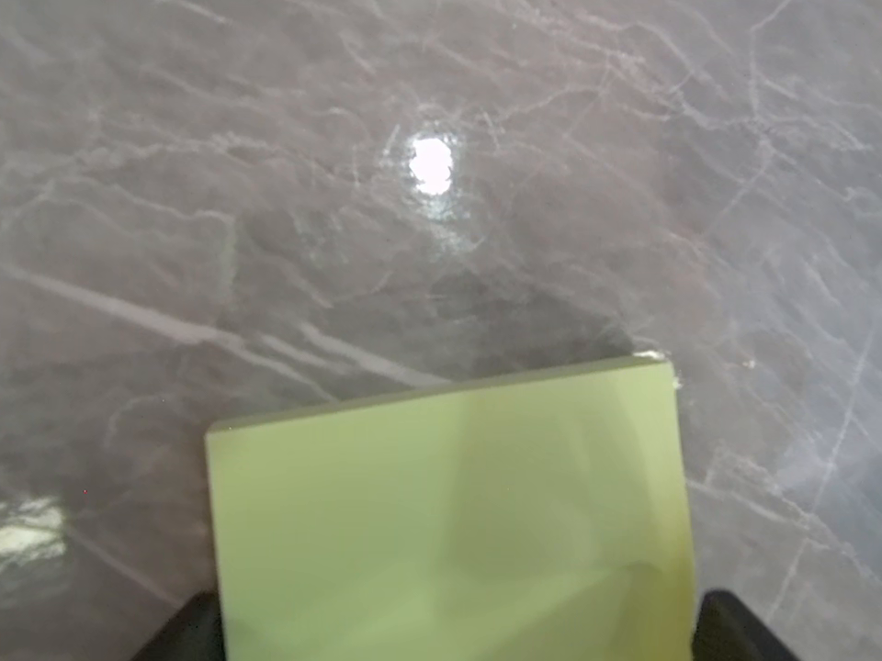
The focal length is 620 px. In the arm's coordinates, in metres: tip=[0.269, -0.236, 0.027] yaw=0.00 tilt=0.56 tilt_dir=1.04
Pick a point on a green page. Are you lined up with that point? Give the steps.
Green page: at (458, 552)
Where the gripper would land: (467, 625)
Offset right in the picture ≈ -0.003 m
Offset up in the picture ≈ 0.012 m
Picture right, in the arm's axes = (cos(yaw), sin(yaw)) = (cos(0.00), sin(0.00)) = (1.000, 0.000)
Picture up, in the arm's axes = (-sin(yaw), cos(yaw)) = (0.000, 1.000)
Move = offset right × picture right + offset up × picture up = -0.003 × (1.000, 0.000) + 0.012 × (0.000, 1.000) = (-0.003, 0.012) m
Goal = tip + move = (0.269, -0.236) + (-0.003, 0.012) = (0.266, -0.224) m
Length of the move = √((-0.003)² + 0.012²) = 0.012 m
Lined up (within 0.02 m)? 0.012 < 0.02, so yes
